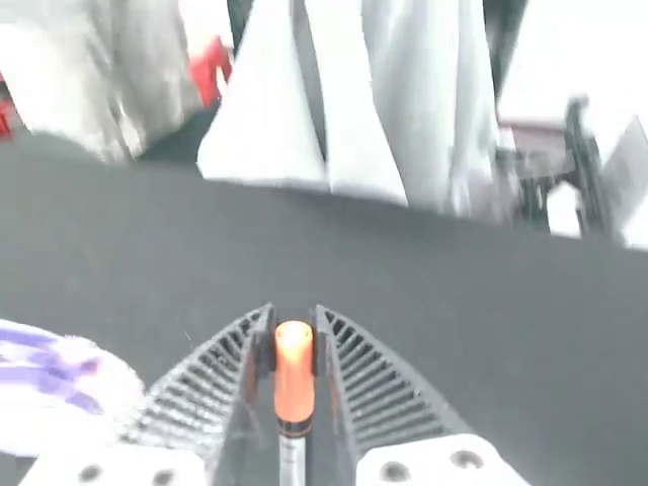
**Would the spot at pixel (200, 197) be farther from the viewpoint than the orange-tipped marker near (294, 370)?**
Yes

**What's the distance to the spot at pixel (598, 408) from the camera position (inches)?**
13.1 in

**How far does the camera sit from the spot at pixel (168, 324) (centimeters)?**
39.4 cm

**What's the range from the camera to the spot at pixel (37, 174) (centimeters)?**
52.3 cm

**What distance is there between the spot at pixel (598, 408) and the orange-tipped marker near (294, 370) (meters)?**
0.307 m

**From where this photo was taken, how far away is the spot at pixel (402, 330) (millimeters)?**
379 mm

